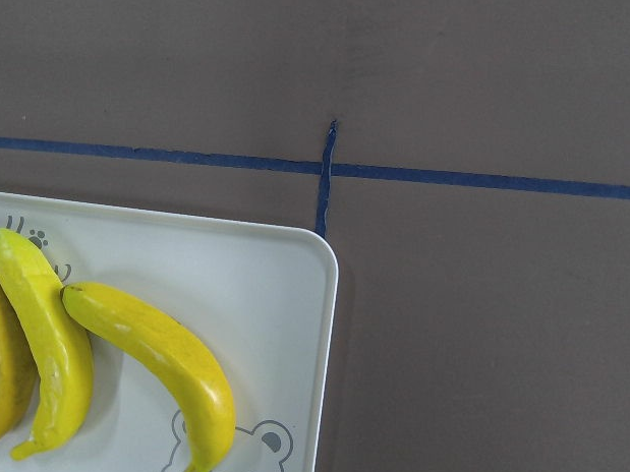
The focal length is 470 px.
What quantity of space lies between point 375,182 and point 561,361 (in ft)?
0.630

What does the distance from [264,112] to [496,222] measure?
202 mm

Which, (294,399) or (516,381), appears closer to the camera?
(516,381)

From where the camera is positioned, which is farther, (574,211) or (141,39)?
(141,39)

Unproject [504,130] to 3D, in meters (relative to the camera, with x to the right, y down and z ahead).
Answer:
(0.142, -0.079, 0.356)

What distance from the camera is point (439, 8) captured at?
0.365 meters

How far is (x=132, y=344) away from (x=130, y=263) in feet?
0.241

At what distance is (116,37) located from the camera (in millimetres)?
408

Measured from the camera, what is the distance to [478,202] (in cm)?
35.9

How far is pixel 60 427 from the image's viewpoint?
1.251ft

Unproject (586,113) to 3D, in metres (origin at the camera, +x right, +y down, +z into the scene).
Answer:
(0.200, -0.090, 0.347)

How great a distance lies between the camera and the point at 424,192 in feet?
1.198

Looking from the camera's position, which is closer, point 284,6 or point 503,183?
point 503,183

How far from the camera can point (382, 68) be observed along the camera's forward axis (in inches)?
14.61

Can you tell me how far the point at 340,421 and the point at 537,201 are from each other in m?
0.227

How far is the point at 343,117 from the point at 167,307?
0.704 feet

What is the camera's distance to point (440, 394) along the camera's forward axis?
14.27 inches

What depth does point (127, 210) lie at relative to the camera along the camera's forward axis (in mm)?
394

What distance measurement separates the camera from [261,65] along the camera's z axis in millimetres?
387

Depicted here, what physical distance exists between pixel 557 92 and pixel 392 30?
0.132 m

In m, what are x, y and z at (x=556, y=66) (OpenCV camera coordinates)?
(0.179, -0.126, 0.351)
